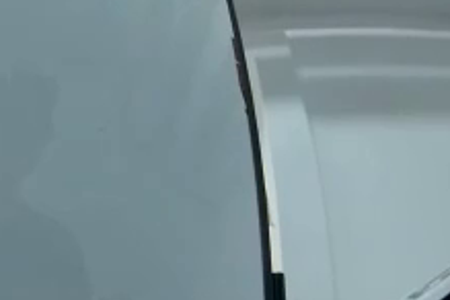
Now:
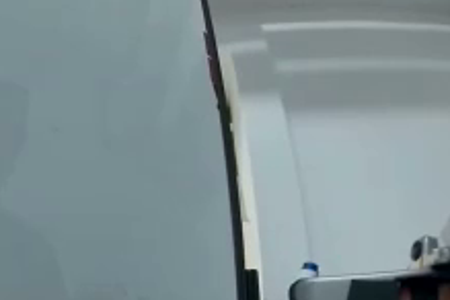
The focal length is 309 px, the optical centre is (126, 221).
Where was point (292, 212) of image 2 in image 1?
[314, 219]
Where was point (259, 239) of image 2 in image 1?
[282, 245]
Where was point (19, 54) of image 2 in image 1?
[56, 55]
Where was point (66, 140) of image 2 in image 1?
[101, 140]
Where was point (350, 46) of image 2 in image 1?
[373, 53]
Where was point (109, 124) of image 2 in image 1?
[142, 126]
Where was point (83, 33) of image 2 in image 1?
[116, 36]
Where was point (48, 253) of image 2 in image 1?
[83, 250]
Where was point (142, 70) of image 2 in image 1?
[172, 74]
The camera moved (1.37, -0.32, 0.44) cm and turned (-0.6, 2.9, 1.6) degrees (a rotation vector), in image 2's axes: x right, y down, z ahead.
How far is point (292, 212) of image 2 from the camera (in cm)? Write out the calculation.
Same point in image 1: (314, 219)
Lens distortion: too large to triangulate
Depth: about 64.0 cm
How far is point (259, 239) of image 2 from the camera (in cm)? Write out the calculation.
Same point in image 1: (282, 245)
Lens distortion: too large to triangulate
Depth: about 64.4 cm
